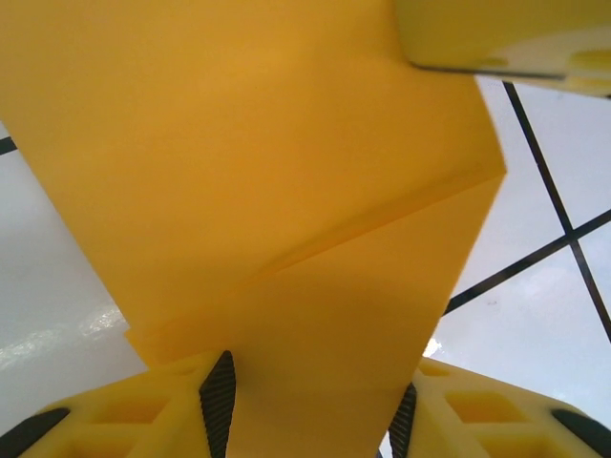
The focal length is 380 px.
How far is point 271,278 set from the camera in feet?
0.279

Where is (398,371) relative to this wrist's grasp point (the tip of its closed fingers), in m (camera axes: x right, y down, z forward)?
(0.019, -0.004, -0.014)

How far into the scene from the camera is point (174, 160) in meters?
0.085

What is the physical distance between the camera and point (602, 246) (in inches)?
5.54

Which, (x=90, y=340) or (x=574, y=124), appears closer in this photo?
(x=90, y=340)

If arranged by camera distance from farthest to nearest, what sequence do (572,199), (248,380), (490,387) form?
(572,199) → (248,380) → (490,387)

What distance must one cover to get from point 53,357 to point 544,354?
0.159 m

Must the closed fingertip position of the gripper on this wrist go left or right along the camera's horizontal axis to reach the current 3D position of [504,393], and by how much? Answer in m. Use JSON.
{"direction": "right", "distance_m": 0.035}

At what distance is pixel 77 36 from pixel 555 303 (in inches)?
6.50

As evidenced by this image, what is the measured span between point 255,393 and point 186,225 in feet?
0.146

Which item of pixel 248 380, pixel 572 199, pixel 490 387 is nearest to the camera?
pixel 490 387

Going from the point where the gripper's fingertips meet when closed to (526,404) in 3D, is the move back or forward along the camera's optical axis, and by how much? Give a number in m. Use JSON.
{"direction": "back", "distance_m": 0.029}

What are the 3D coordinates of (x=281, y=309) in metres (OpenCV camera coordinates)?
(-0.005, 0.018, 0.085)

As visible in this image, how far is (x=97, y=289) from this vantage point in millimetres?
106

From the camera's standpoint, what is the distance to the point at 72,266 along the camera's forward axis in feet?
0.345

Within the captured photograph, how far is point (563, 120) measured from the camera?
0.139 m

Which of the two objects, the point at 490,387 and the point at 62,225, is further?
the point at 62,225

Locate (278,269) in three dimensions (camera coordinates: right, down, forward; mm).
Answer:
(-6, 9, 85)

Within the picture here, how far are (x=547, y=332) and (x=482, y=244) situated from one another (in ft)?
0.135

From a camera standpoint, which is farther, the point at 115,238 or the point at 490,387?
the point at 115,238

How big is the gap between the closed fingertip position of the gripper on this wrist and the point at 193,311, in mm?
32

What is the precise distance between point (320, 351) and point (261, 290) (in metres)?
0.019

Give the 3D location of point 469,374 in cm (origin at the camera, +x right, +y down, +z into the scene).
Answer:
(3.4, 2.9, 7.6)

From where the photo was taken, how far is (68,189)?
92mm

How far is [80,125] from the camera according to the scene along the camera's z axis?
86mm

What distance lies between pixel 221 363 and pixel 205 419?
1.4 cm

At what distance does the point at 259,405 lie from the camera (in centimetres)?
9.4
